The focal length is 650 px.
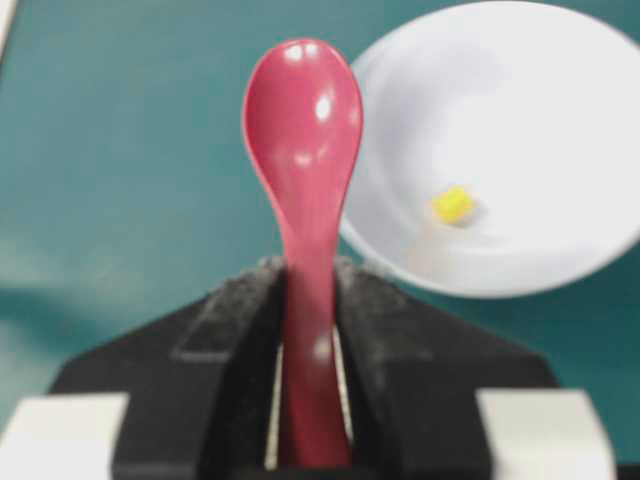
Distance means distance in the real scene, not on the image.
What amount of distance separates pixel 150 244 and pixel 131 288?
28 millimetres

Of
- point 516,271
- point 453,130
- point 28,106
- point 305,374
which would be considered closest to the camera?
point 305,374

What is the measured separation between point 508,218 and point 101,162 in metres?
0.252

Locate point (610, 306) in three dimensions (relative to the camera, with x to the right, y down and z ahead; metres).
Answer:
(0.144, 0.028, 0.318)

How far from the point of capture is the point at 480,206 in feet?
1.125

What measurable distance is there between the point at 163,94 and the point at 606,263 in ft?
0.949

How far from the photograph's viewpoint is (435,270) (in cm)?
29.4

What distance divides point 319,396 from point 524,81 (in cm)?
24.7

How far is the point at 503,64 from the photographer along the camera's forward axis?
1.101ft

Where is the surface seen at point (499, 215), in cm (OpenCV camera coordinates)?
(9.6, -1.8, 33.9)

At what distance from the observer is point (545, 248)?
0.309 metres

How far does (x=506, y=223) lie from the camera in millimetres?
335

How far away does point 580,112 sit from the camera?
323 mm

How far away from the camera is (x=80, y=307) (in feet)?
1.224

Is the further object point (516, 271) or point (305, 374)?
point (516, 271)

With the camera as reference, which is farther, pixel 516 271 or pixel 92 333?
pixel 92 333

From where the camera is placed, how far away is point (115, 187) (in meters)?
0.404
